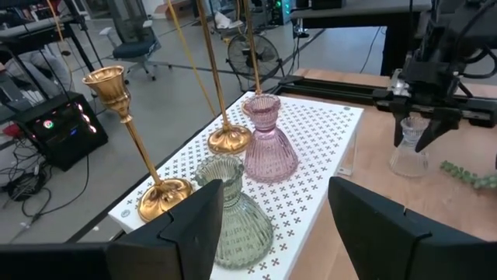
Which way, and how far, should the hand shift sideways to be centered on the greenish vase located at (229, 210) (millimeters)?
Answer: Around 28 mm to the left.
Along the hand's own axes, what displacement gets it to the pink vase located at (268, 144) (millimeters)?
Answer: It's 9 mm to the right, 44 mm down and 172 mm forward in the gripper's frame.
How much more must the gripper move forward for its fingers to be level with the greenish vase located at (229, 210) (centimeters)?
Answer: 8.1 cm from the fingertips.
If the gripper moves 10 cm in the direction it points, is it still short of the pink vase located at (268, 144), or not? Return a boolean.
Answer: true
